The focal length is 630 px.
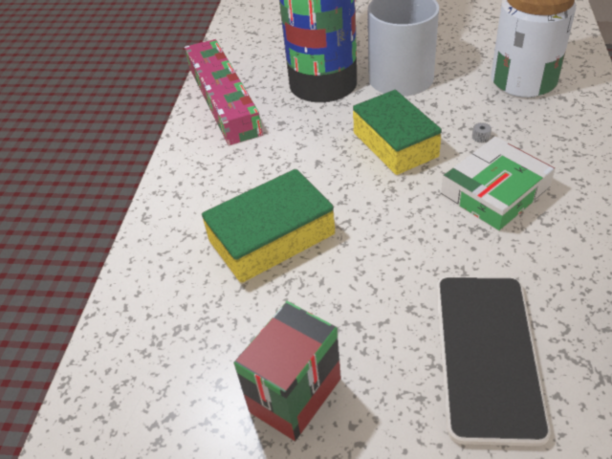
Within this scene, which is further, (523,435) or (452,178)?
(452,178)

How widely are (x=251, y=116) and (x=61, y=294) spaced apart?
3.596ft

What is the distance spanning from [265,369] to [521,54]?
1.602ft

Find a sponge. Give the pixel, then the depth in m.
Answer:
[397,131], 0.670 m

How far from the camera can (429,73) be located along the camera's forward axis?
0.773 meters

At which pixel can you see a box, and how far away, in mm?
(497, 182), 620 mm

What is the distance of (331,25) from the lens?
0.710 meters

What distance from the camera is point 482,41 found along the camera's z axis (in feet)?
2.796

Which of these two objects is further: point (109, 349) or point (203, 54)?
point (203, 54)

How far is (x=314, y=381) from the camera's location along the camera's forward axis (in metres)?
0.466

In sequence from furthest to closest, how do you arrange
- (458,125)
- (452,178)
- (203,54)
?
1. (203,54)
2. (458,125)
3. (452,178)

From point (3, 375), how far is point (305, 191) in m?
1.156

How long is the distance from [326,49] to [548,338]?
15.96 inches

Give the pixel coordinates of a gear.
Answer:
[481, 132]

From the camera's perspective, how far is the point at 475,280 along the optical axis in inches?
22.21

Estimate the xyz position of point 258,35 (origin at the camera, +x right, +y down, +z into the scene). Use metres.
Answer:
(-0.067, -0.276, 0.907)

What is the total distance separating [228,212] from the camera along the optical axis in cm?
60.5

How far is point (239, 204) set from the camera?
2.008 feet

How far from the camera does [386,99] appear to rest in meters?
0.710

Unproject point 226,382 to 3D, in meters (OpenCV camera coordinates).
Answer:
(-0.066, 0.126, 0.525)
